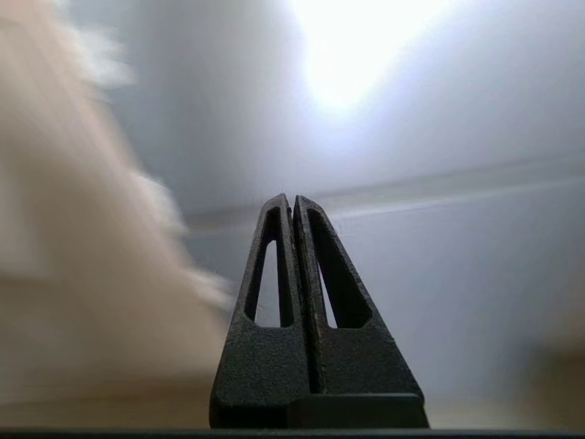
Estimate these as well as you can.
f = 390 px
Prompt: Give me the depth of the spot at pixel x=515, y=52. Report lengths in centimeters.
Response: 41.4

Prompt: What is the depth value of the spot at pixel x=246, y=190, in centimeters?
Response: 51.7

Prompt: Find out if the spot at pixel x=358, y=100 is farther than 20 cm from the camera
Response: Yes.

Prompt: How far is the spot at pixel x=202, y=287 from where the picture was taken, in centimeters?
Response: 68.1

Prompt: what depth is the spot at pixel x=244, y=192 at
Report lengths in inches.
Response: 20.5

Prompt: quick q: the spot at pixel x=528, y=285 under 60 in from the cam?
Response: Yes.

